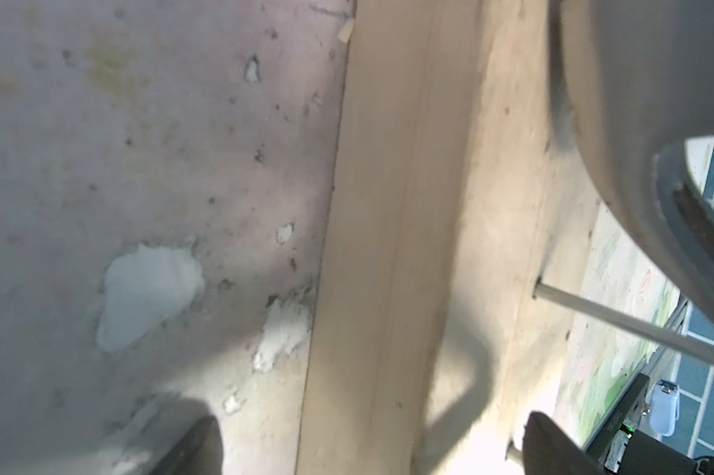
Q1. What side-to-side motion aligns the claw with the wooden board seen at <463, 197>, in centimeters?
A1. 1.7 centimetres to the right

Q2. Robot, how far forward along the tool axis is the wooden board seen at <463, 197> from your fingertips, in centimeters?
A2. about 0.6 centimetres

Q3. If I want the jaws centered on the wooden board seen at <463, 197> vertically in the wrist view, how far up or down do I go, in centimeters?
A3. 5.2 centimetres up

